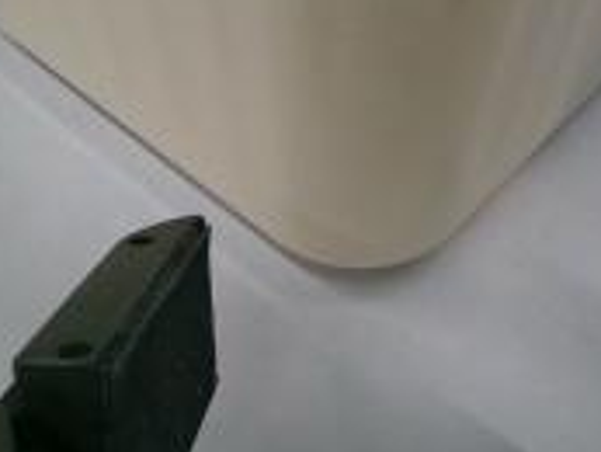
(1) Estimate the distance between the camera and the tub at (373, 22). Use cm. Answer in JSON.
Solution: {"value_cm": 9}
(2) Could you estimate how far pixel (248, 50) is from the camera? Use cm. Answer in JSON.
Solution: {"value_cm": 10}
(3) What depth would a depth sensor at the camera report for pixel (588, 140)? Use cm. Answer in JSON.
Solution: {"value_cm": 18}
(4) Give me the depth of pixel (64, 95). Use cm. Answer in JSON.
Solution: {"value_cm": 18}
(5) Between pixel (46, 446) and pixel (439, 321), which is nearer the lens? Answer in JSON.
Solution: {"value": "pixel (46, 446)"}
